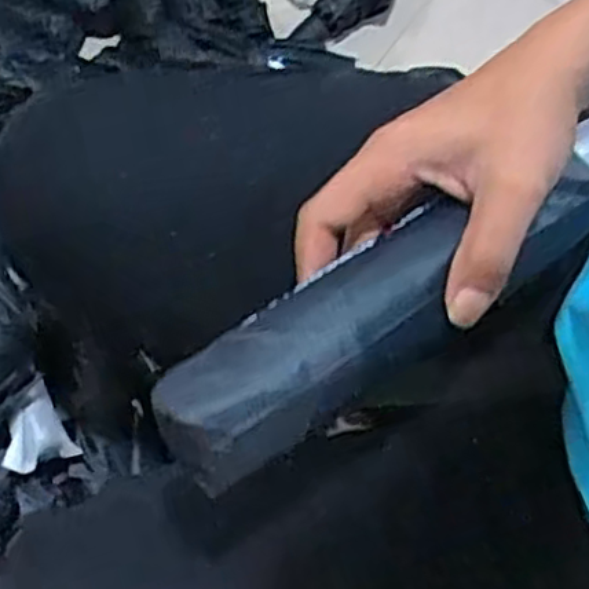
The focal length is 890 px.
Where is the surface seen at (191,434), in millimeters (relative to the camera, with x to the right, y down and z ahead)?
(-41, 55, 352)

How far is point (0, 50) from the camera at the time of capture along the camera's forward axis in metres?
1.003

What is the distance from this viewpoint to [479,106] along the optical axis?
0.396 m

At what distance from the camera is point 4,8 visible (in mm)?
975

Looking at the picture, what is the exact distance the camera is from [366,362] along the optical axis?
0.373 meters

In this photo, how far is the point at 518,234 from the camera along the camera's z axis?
0.376 meters

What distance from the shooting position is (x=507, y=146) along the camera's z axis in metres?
0.384

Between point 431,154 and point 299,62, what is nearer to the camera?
point 431,154

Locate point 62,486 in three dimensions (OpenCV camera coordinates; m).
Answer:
(-0.187, 0.155, 0.715)

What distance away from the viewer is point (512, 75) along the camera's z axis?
0.403 metres

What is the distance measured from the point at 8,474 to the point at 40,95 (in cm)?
35.4

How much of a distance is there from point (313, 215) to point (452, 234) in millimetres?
63

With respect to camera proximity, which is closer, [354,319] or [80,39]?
[354,319]

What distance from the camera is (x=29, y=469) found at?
0.660 metres

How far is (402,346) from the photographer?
1.250 ft

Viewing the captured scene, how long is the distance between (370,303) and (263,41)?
553 millimetres

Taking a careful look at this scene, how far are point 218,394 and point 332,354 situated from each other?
50 millimetres

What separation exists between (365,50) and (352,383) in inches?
28.52

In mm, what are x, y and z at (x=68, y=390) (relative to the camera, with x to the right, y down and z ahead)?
(-184, 78, 725)

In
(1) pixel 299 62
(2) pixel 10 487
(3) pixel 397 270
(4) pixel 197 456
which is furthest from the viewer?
(1) pixel 299 62

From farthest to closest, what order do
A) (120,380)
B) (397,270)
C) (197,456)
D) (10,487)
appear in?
(120,380) > (10,487) > (397,270) > (197,456)

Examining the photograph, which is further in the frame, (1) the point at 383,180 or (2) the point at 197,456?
(1) the point at 383,180

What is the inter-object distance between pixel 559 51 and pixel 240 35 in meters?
0.513
